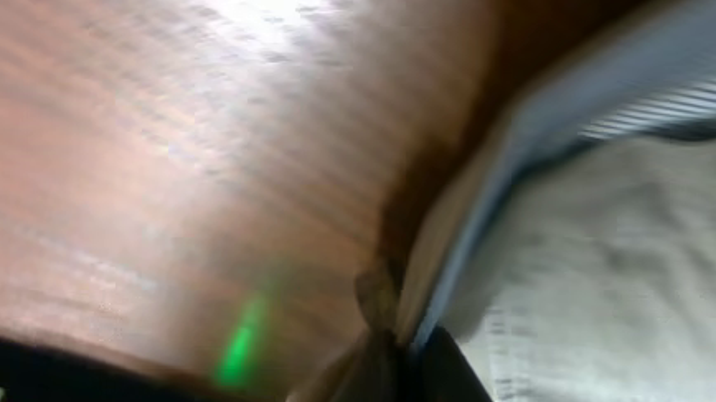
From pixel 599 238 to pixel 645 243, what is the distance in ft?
0.033

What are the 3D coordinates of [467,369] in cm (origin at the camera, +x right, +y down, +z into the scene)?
(1.6, 2.4, 7.8)

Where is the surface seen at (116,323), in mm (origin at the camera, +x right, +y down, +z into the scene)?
(-94, 48, 223)

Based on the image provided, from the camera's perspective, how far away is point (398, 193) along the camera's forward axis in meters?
0.120

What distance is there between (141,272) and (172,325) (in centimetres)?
4.3

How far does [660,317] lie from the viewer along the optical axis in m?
0.130

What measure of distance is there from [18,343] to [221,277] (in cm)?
15.6

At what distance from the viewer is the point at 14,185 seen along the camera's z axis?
146mm

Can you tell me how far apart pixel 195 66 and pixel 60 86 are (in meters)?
0.031

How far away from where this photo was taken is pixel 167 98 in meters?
0.107

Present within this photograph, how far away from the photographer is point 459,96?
0.093 metres

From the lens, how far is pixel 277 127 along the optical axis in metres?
0.108

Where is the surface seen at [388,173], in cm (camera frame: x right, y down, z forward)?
(0.7, -0.6, 11.5)

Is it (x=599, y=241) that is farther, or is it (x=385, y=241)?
(x=385, y=241)

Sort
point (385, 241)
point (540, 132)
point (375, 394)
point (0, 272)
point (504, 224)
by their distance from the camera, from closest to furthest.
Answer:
point (375, 394)
point (540, 132)
point (504, 224)
point (385, 241)
point (0, 272)

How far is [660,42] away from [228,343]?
19.3cm

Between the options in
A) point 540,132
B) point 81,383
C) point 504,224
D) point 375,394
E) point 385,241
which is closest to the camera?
point 375,394

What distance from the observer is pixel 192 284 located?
180mm

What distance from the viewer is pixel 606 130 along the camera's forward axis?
3.59 inches

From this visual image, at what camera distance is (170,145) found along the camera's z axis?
0.393 ft

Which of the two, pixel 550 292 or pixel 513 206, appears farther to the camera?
pixel 550 292

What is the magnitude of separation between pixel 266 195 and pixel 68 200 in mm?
57

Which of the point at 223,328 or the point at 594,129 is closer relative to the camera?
the point at 594,129
